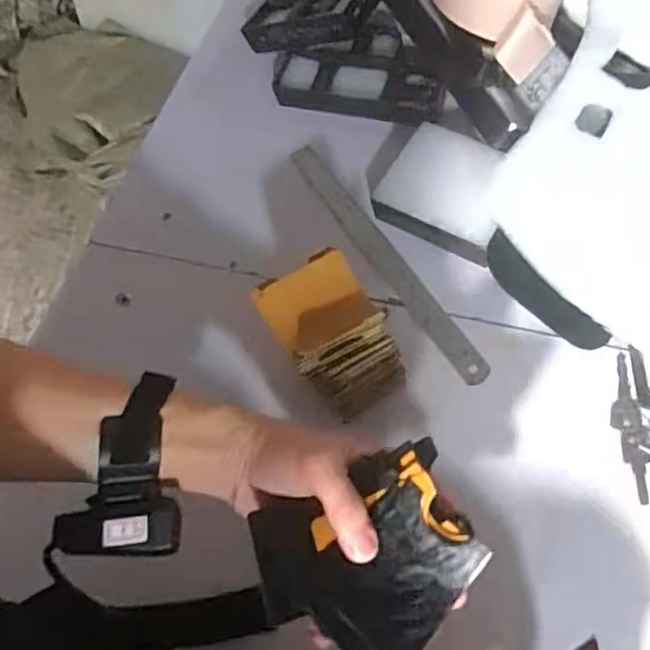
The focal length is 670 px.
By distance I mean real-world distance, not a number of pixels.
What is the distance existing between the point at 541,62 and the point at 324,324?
0.345 m

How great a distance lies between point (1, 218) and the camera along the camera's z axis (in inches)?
72.62

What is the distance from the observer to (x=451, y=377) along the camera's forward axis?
59.3 centimetres

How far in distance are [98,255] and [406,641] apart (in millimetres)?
492

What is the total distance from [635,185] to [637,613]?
35.2 cm

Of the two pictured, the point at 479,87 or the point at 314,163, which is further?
the point at 314,163

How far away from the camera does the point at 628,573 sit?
0.500m

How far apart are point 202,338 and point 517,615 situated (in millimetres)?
365

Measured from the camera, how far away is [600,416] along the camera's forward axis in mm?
550

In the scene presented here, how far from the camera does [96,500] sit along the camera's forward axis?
18.37 inches

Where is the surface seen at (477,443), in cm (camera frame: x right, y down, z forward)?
(13.0, 9.9, 56.3)

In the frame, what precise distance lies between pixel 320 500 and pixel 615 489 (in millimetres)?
253

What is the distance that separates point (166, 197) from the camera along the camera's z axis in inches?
29.34

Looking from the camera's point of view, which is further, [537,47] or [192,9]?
[192,9]

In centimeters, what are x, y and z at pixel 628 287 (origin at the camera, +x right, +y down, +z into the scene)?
(27.8, -3.2, 57.4)

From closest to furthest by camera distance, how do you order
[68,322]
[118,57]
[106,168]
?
[68,322] → [106,168] → [118,57]

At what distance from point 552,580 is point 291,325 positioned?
27.8cm

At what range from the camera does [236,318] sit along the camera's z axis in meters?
0.667

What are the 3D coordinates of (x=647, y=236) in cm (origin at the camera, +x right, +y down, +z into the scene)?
(29.4, -8.0, 56.3)

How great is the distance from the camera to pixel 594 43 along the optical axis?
0.569 meters

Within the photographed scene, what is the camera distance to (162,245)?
720 mm

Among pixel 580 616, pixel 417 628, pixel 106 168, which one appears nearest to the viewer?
pixel 417 628

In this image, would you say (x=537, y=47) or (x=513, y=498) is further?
(x=537, y=47)
